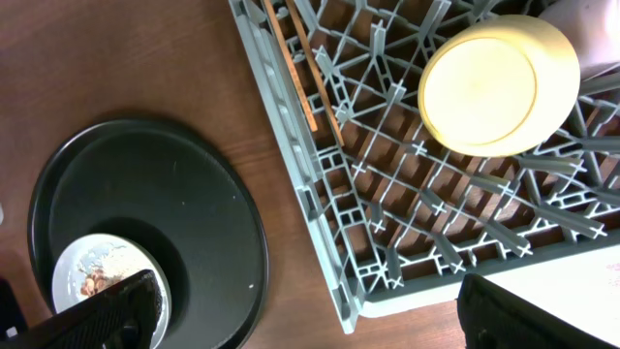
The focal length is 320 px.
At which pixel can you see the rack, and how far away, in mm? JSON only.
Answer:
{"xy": [407, 194], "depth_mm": 355}

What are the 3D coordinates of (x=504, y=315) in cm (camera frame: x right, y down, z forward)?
(4.6, 3.3, 7.3)

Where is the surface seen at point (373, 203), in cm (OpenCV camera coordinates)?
(7.5, 3.3, 35.5)

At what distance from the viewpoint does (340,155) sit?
0.36m

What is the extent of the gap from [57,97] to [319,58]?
39.3 cm

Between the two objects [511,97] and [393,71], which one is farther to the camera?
[393,71]

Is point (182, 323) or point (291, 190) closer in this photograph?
point (291, 190)

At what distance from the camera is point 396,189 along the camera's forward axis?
357mm

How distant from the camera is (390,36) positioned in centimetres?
33.2

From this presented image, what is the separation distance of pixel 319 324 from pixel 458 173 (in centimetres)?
24.9

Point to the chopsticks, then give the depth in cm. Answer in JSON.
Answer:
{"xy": [297, 81], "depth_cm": 34.5}

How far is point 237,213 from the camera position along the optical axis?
0.40 metres

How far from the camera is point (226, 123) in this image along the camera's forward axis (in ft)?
1.29

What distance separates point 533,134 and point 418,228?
0.15 m

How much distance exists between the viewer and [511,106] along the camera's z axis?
23.1cm

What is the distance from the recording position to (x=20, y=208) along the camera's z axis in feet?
1.55

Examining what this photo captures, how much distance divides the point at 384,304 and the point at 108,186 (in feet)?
1.29

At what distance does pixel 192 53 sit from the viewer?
39.4 centimetres

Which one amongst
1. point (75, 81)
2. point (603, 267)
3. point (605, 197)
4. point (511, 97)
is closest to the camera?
point (511, 97)

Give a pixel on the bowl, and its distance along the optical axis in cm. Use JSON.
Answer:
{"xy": [484, 82], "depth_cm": 23.7}
